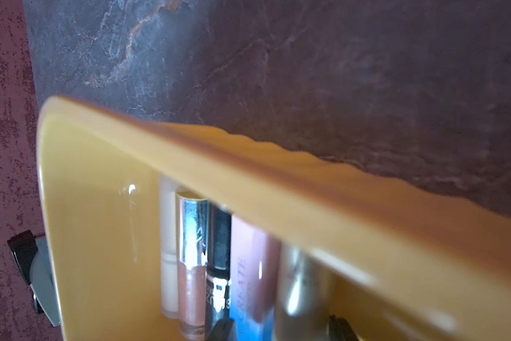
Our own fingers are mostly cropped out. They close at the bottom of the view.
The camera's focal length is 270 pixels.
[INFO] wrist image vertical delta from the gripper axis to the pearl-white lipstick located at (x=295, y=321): up: 0.8 cm
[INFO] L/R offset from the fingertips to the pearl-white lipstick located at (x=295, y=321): right: 0.6 cm
